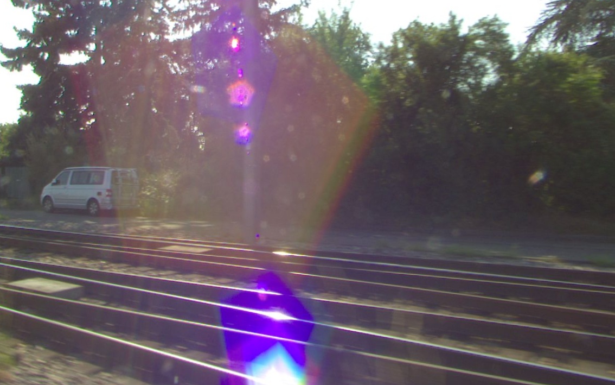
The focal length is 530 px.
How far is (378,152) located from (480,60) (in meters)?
4.08

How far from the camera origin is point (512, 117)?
1499 cm

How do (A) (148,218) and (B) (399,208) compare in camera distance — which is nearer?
(B) (399,208)

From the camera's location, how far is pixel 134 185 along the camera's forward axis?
21322 millimetres

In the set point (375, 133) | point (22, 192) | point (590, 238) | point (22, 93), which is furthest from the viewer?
point (22, 93)

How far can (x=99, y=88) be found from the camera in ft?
90.5

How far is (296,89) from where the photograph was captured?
16.8 metres

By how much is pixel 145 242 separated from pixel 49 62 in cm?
2943

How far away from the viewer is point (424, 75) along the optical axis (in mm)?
16945

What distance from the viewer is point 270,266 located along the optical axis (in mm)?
8755

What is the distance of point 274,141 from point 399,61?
4.94m

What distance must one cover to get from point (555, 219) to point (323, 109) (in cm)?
739

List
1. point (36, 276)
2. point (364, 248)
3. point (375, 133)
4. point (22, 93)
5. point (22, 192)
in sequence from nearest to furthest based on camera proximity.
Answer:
point (36, 276) < point (364, 248) < point (375, 133) < point (22, 192) < point (22, 93)

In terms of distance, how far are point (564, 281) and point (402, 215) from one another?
964 centimetres

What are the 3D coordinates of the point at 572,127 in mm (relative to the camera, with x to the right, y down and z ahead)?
(7045, -1691, 15166)

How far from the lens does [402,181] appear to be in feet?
61.1

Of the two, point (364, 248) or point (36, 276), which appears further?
point (364, 248)

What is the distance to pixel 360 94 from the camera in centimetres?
1655

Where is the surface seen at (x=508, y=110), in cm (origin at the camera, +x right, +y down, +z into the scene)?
(535, -214, 1498)

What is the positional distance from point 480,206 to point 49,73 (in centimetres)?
3038

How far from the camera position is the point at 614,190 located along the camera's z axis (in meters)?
15.2

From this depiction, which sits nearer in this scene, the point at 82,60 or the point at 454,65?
the point at 454,65

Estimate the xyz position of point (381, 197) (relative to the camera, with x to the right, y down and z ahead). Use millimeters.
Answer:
(2489, 156, 18671)
